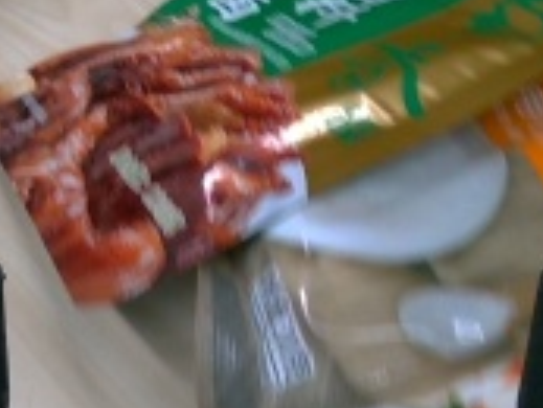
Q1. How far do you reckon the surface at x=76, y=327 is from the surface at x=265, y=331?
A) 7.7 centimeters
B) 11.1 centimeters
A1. A

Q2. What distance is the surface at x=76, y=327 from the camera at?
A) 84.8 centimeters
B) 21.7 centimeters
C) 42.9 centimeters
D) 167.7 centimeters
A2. B

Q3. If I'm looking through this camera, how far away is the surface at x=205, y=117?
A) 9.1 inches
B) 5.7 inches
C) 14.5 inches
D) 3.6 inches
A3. A

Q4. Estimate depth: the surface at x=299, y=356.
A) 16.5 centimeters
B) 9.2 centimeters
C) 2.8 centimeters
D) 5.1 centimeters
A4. A

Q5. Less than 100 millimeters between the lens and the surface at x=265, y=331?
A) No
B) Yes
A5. A

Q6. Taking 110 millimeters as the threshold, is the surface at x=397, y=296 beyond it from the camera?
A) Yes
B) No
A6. A

